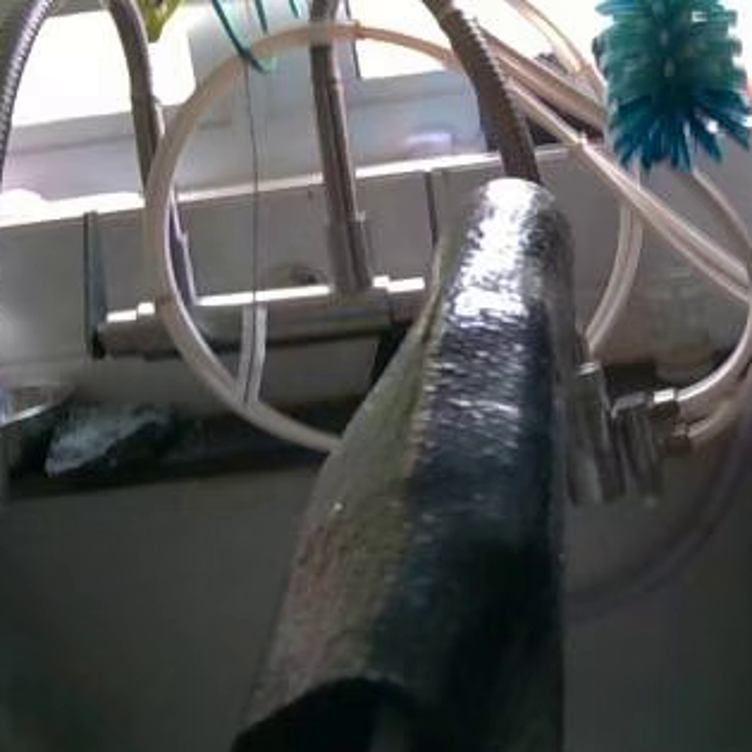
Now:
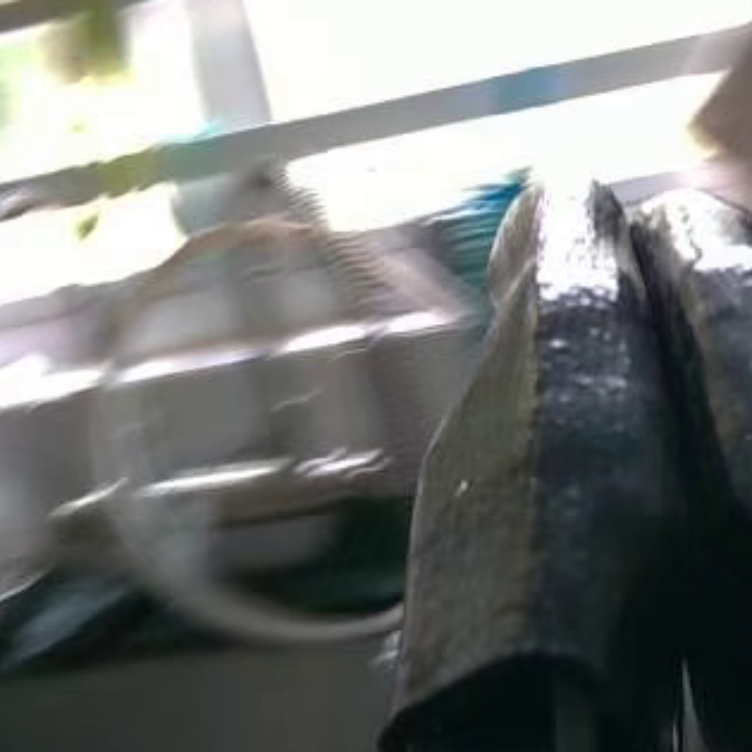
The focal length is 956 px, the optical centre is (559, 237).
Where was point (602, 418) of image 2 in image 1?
on the gripper
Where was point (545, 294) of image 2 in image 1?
on the gripper
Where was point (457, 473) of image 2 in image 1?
on the gripper
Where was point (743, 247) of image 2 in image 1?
on the gripper
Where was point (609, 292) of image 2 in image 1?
on the gripper
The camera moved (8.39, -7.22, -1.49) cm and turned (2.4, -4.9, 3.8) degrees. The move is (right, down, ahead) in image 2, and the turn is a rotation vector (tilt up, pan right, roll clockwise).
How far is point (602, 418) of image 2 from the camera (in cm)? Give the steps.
Same point in image 1: it moves with the camera, so can't triangulate
Estimated depth ≈ 6.0 cm
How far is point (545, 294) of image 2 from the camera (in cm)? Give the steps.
Same point in image 1: it moves with the camera, so can't triangulate
Estimated depth ≈ 6.9 cm
